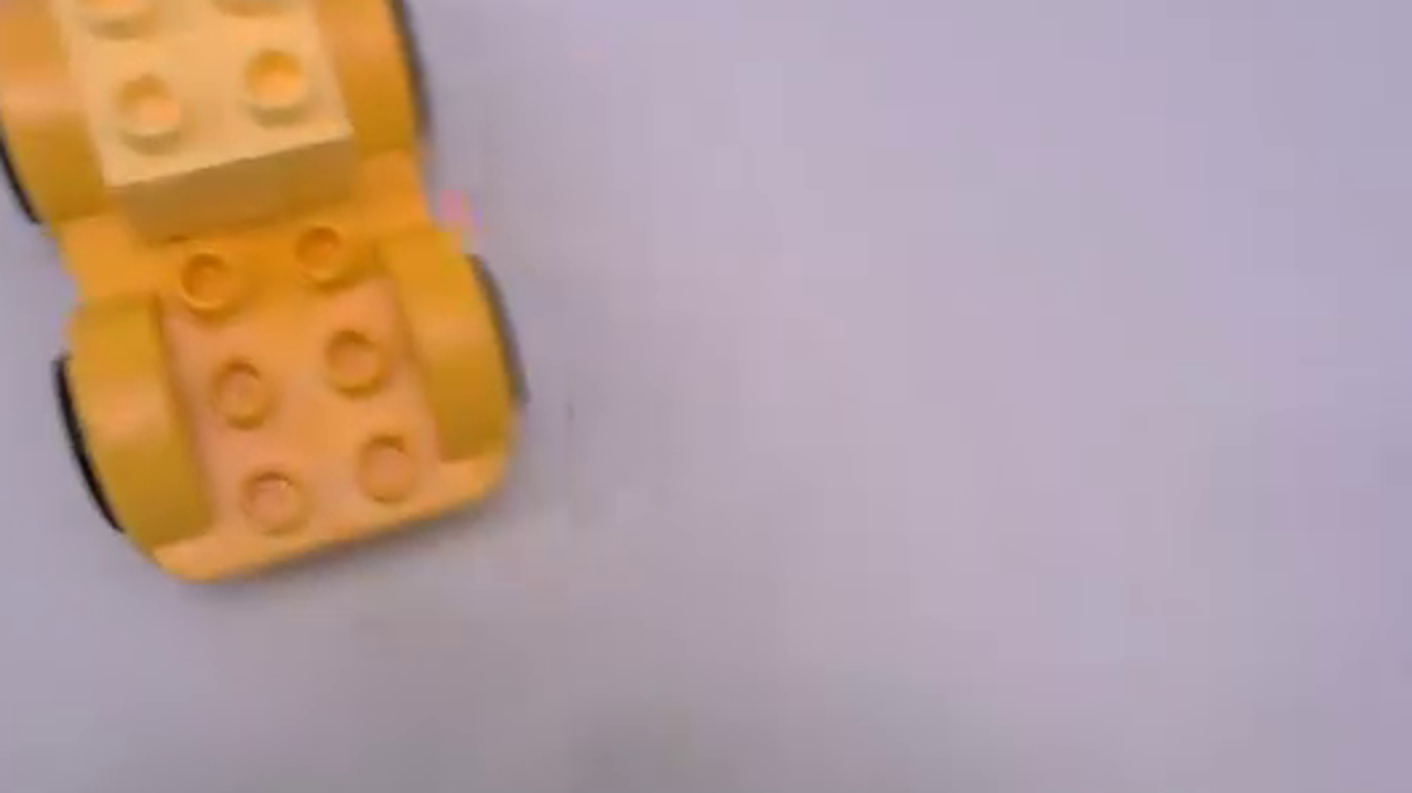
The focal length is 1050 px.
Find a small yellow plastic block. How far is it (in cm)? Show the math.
Pixel: (204, 76)
Opposite edges: (78, 98), (319, 27)
Size in the image = sqrt((319 - 78)**2 + (98 - 27)**2) = 251 px
True size ~ 3.1 cm
Distance = focal length * true size / size in the image = 1050 * 3.1 / 251 = 13.0 cm
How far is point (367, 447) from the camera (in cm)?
14.5
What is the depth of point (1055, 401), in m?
0.191
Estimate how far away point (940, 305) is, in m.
0.190
